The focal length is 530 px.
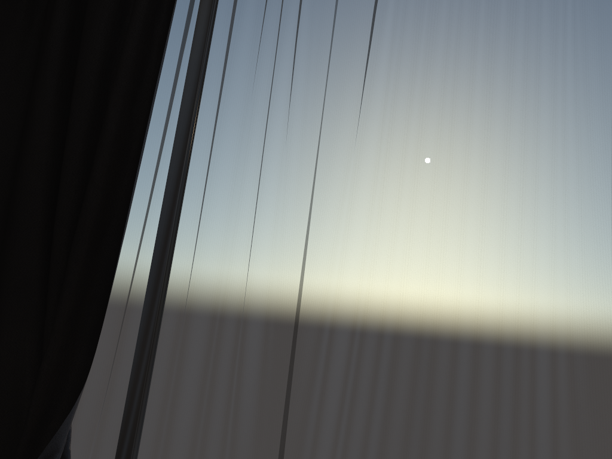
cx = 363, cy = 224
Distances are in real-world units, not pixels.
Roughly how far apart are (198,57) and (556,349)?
191 centimetres

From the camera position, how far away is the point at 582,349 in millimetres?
1731

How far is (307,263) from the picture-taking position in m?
2.00

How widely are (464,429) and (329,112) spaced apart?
50.7 inches

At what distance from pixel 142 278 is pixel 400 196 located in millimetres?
1098

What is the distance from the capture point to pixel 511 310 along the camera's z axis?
1.81m

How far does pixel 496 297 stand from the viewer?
6.08ft

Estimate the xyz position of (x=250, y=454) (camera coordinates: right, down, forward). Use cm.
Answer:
(-41, 83, 190)

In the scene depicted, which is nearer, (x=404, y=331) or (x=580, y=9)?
(x=404, y=331)

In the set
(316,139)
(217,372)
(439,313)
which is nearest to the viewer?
(439,313)

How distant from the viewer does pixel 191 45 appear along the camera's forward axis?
92.2 inches

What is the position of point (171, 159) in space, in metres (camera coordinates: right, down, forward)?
(-0.82, -0.28, 2.25)

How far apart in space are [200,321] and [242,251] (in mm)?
316

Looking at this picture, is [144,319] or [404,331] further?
[144,319]

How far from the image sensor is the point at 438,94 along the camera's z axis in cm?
207

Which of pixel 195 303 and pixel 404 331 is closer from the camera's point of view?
pixel 404 331

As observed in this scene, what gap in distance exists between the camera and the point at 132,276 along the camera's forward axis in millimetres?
2132

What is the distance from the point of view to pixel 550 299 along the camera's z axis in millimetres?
1744

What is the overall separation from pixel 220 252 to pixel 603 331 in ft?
4.76

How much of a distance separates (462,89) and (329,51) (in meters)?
0.59

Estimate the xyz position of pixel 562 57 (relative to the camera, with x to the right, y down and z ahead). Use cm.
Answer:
(75, -63, 199)

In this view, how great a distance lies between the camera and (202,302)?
2.07m

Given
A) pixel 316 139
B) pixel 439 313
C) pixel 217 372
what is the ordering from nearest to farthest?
pixel 439 313, pixel 217 372, pixel 316 139
